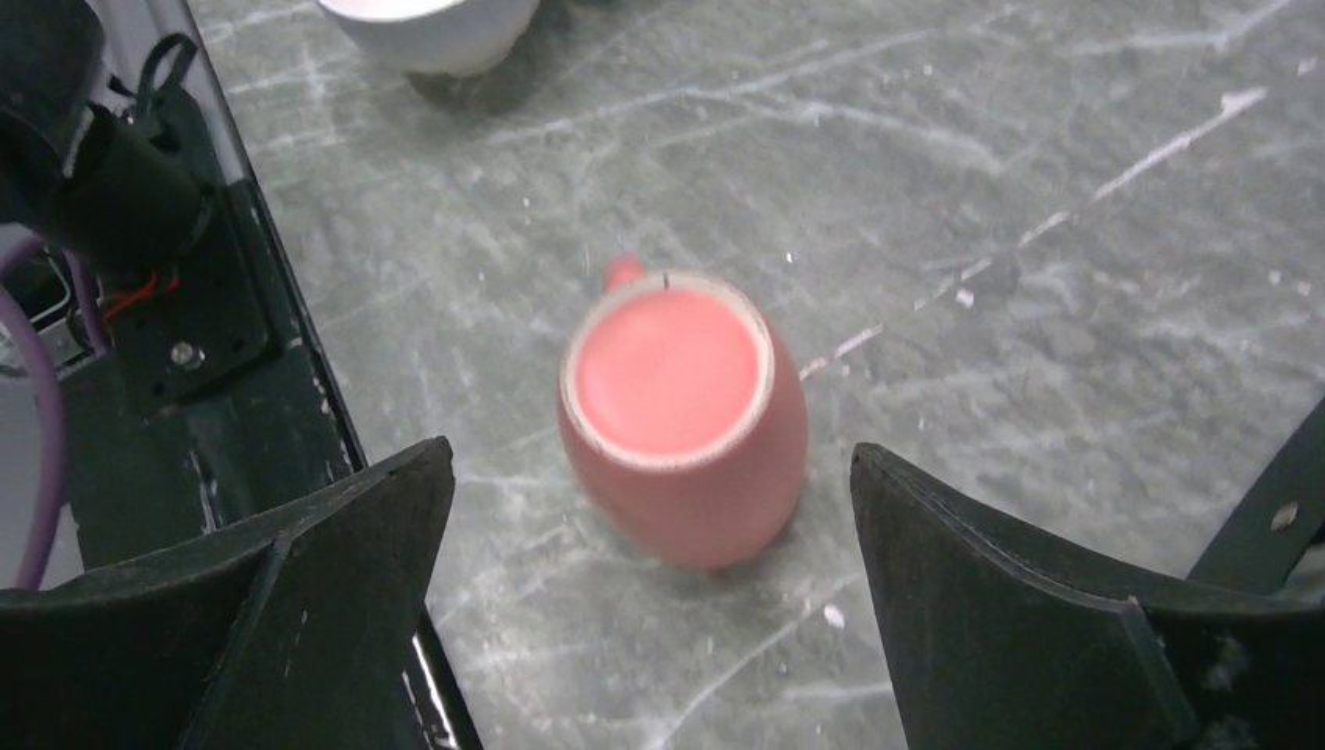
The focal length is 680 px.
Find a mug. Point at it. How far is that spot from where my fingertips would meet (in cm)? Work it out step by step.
Where the fingertips would meet: at (648, 457), depth: about 14.9 cm
Mug: at (683, 421), depth: about 17.6 cm
Forward = object depth - fingertip depth = 17.6 - 14.9 = 2.7 cm
Right of the fingertips: about 0.8 cm
Down from the fingertips: about -0.6 cm
Distance = sqrt(forward^2 + right^2 + down^2) = sqrt(2.7^2 + 0.8^2 + (-0.6)^2) = 2.9 cm
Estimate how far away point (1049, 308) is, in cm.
28.0
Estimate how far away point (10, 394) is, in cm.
32.4
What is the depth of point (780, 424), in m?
0.19
